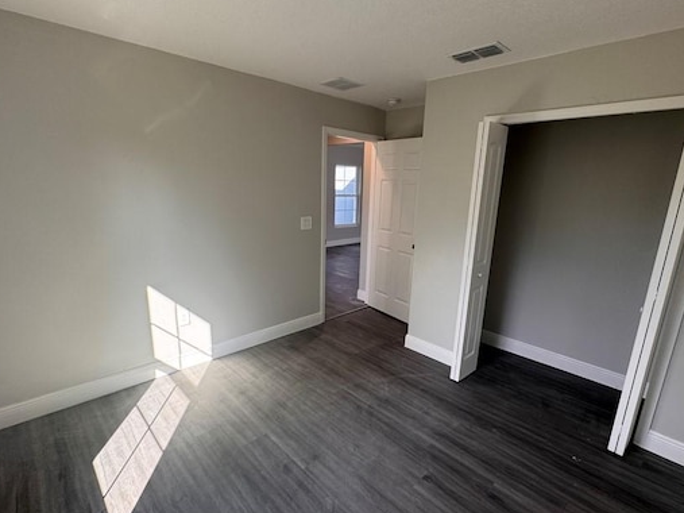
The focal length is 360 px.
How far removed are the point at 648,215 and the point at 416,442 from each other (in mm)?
2584

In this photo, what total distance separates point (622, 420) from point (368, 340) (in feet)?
7.43

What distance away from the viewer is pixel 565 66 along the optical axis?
2469mm

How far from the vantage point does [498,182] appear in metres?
2.95

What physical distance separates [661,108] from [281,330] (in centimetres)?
357

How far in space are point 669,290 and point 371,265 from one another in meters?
3.16

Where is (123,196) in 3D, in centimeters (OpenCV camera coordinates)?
(-161, -44, 269)

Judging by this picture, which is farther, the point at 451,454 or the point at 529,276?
the point at 529,276

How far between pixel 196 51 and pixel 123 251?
1.60 m

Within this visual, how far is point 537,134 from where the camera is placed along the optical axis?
132 inches

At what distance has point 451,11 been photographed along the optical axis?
77.6 inches

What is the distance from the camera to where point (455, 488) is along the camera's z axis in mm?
2002

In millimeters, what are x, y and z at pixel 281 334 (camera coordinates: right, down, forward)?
(-667, 871, 3929)

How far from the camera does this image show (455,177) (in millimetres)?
3154

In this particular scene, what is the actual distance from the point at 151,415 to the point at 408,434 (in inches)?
73.9

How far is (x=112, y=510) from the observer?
1.83m

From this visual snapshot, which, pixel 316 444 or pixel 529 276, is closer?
pixel 316 444

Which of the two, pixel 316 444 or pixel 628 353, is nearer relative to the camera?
pixel 316 444

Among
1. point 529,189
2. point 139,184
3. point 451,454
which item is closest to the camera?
point 451,454

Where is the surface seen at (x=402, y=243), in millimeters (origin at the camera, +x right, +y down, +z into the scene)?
(754, -146, 4358)

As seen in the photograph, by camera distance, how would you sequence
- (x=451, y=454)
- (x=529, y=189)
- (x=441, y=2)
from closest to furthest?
1. (x=441, y=2)
2. (x=451, y=454)
3. (x=529, y=189)

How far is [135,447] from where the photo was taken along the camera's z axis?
2.28m

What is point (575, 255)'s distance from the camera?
3245 mm
